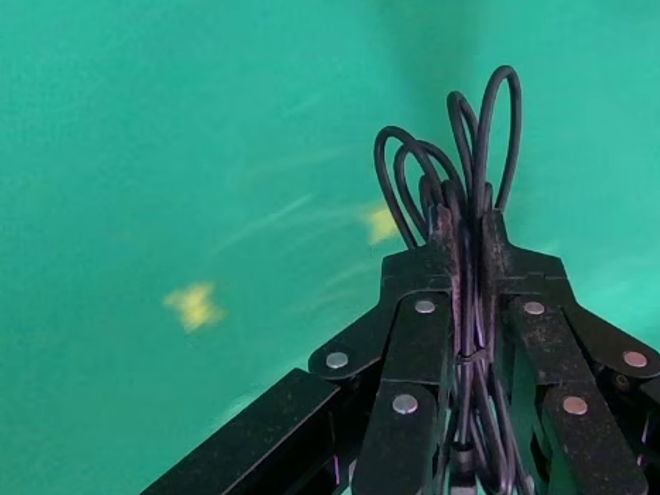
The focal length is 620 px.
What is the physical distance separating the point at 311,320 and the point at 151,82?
10.0cm

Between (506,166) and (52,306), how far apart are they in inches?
6.26

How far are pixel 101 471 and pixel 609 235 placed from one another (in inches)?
7.56

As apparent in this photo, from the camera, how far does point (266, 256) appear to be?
21.7 centimetres

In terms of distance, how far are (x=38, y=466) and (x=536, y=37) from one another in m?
0.228

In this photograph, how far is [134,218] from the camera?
0.714 feet

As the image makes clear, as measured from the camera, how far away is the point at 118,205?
0.218m

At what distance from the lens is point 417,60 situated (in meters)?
0.230

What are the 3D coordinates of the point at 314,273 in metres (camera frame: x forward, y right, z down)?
(0.217, -0.005, 0.009)

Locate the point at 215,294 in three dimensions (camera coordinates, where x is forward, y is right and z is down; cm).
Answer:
(21.5, -3.7, 1.6)

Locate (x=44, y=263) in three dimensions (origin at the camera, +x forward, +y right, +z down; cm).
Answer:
(21.5, -9.1, 0.5)

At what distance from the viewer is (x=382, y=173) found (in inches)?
8.60

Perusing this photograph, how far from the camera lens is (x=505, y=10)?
0.235 m

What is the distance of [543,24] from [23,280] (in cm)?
20.9

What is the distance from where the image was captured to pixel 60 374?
0.209 m

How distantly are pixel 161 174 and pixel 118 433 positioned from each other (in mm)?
85

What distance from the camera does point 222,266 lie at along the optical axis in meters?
0.216

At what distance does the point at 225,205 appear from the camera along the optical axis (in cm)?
21.9
